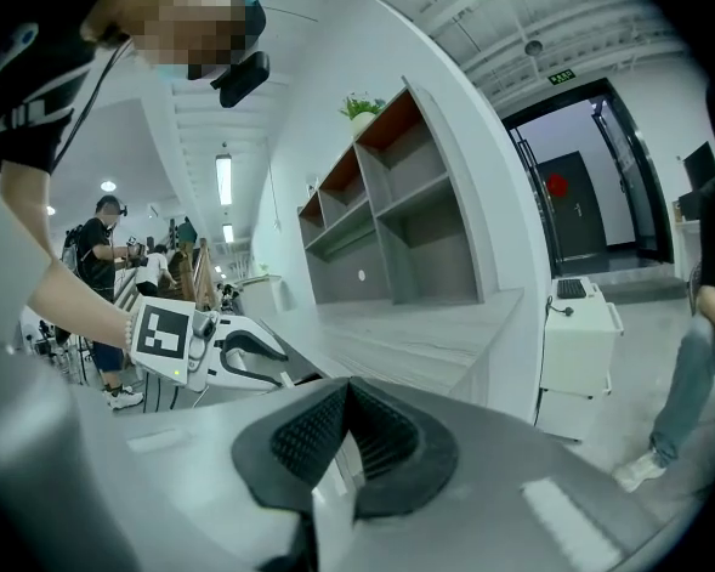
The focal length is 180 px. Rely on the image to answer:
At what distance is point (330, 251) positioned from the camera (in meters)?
1.037

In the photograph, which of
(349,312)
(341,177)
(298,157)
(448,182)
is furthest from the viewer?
(298,157)

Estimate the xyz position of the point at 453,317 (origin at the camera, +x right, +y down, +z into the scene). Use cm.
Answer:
(17.5, 5.7, 31.2)

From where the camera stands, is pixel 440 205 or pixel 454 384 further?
pixel 440 205

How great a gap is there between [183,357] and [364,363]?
22.1cm

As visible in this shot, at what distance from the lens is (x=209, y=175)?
206.7 centimetres

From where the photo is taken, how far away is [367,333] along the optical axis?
1.116 ft

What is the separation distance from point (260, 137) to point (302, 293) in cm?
213.6

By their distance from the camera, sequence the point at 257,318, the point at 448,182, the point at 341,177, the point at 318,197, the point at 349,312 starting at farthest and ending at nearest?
the point at 257,318, the point at 318,197, the point at 341,177, the point at 349,312, the point at 448,182

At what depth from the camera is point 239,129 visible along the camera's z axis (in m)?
1.562

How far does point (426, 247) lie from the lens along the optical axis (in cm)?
55.1

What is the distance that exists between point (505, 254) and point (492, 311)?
19.2 cm

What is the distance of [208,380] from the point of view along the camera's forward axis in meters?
0.176

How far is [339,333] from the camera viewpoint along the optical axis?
377mm

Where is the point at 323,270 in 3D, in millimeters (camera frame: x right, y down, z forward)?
(-205, -95, 1087)

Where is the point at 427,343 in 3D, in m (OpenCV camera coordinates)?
(0.096, 0.077, 0.235)

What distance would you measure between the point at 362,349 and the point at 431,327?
0.122 meters

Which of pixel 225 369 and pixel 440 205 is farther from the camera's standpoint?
pixel 440 205

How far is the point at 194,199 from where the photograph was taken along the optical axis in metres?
2.343

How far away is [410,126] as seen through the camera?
0.470m

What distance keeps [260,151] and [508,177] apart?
2904 millimetres

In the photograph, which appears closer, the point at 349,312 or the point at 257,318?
the point at 349,312

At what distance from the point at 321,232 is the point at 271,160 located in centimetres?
151.3
